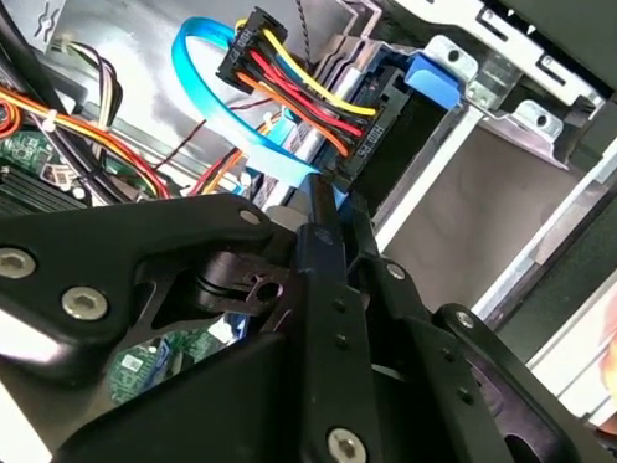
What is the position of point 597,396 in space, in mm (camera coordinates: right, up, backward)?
(242, -138, -411)

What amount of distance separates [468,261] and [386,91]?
0.106m

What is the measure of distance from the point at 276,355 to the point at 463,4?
10.5 cm

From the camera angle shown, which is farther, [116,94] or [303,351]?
[116,94]

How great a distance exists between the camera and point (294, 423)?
0.067 meters

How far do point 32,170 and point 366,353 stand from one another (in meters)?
0.282

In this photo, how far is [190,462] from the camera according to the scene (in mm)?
60

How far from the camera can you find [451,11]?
0.436 feet

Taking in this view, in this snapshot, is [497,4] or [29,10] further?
[29,10]

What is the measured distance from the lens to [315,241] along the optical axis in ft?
0.383

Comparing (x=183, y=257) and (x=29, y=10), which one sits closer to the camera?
(x=183, y=257)

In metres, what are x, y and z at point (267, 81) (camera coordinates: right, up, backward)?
(-0.013, 0.046, -0.152)

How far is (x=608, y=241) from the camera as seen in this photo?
0.511 ft

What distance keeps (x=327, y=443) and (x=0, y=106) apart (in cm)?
29.6

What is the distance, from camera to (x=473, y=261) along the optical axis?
0.226 meters

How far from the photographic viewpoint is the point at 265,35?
15.0cm

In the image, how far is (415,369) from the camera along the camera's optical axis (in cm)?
9.1

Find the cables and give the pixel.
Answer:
[296,88]
